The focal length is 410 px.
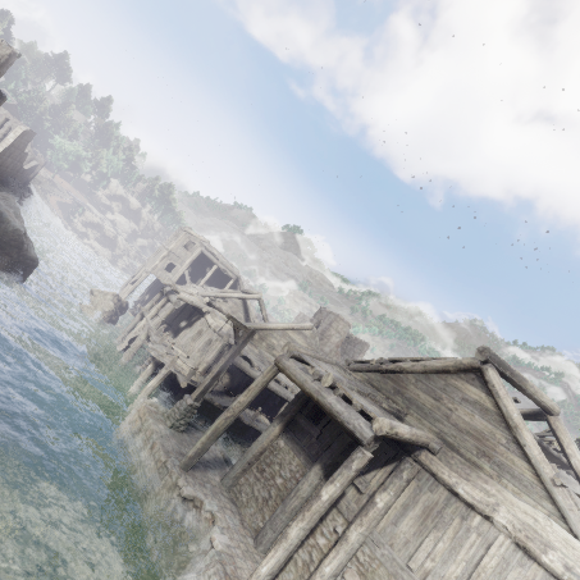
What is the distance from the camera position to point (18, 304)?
68.0ft

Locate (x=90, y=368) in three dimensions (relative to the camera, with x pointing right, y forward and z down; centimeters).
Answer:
(-973, 1962, 383)

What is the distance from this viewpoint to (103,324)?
1147 inches

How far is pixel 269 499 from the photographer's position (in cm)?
1301

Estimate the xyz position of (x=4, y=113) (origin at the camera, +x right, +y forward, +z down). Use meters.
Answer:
(-38.61, 55.47, -23.74)

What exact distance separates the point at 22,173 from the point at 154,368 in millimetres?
46741

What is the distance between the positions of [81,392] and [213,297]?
624 inches

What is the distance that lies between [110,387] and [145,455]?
22.4ft

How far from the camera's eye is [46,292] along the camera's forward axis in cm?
2638

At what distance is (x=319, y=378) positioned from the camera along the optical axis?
11887 millimetres

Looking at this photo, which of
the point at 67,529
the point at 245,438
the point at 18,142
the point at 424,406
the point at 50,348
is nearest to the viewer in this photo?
the point at 67,529

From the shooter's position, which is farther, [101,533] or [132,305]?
[132,305]

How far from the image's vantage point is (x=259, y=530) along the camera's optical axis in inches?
495

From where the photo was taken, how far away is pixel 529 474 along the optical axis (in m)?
9.42

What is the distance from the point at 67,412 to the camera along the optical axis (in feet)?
46.6

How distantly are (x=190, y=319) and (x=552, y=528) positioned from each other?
926 inches

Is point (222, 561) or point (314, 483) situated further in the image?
point (314, 483)

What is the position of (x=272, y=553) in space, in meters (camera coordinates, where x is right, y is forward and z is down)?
(-0.43, 9.42, 6.22)

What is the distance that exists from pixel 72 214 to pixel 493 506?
8515 cm

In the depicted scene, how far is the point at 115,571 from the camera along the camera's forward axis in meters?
9.06

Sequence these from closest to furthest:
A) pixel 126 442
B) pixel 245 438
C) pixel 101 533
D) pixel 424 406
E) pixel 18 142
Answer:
pixel 101 533, pixel 424 406, pixel 126 442, pixel 245 438, pixel 18 142

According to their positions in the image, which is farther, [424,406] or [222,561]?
[424,406]

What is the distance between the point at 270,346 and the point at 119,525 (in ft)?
47.0
